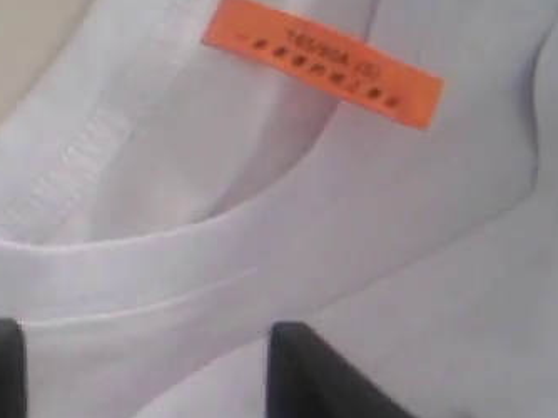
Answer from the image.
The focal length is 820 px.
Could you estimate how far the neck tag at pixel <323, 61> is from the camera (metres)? It's about 0.191 m away.
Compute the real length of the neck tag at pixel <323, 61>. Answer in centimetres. 5.7 cm, roughly.
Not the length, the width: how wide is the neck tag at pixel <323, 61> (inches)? Best guess: 0.5 in.
